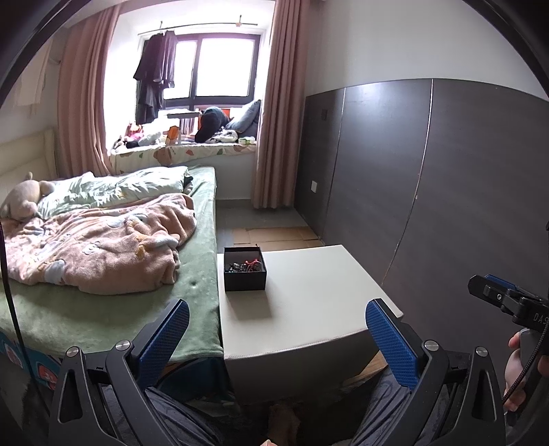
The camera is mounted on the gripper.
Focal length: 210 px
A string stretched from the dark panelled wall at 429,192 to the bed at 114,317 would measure 44 inches.
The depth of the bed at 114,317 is 14 inches.
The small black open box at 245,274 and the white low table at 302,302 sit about 6 inches from each other.
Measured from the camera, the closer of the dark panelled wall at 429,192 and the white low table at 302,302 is the white low table.
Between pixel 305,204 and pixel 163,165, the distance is 56 inches.
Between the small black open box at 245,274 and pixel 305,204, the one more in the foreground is the small black open box at 245,274.
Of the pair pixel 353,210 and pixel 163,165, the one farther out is pixel 163,165.
